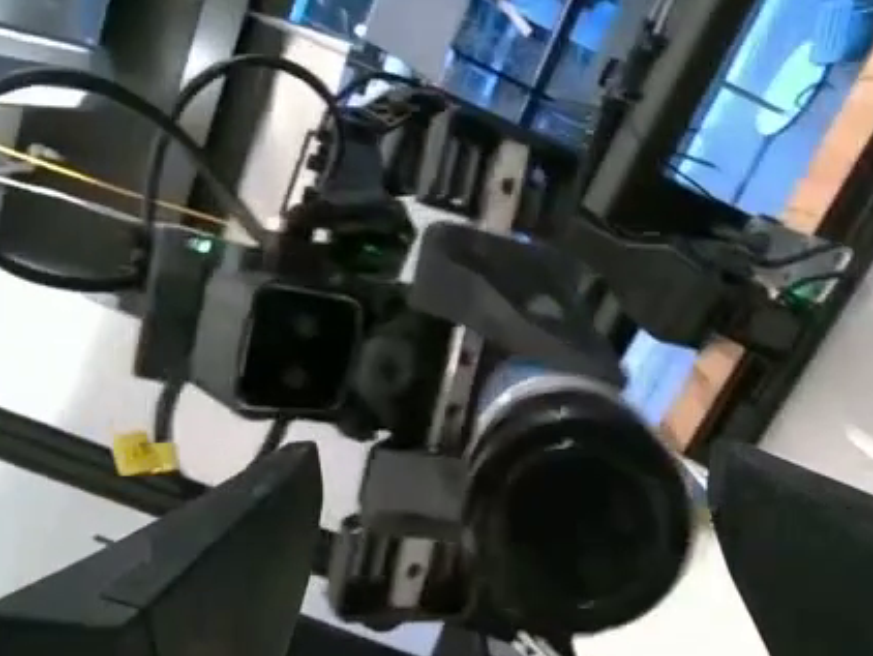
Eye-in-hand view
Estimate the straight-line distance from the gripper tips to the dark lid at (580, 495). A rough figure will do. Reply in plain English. The dark lid at (580, 495) sits 2 cm from the gripper's fingertips.
